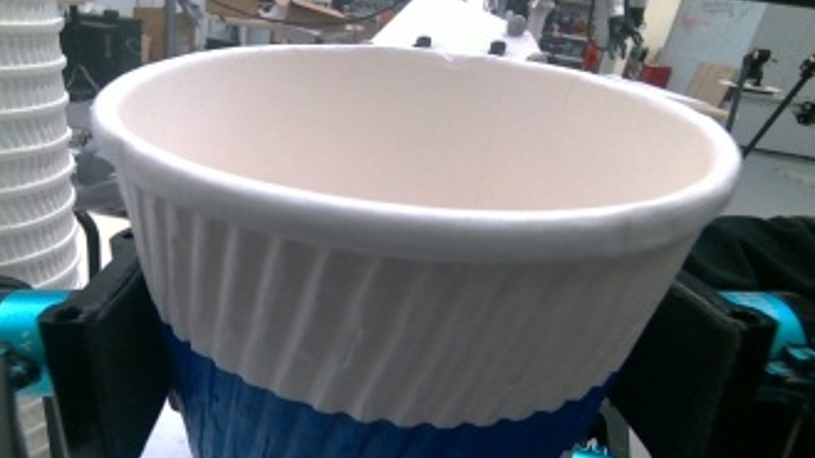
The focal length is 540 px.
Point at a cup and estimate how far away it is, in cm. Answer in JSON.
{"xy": [414, 238], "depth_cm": 4.6}
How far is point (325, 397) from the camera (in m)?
0.059
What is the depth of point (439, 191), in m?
0.120
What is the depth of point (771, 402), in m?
0.070
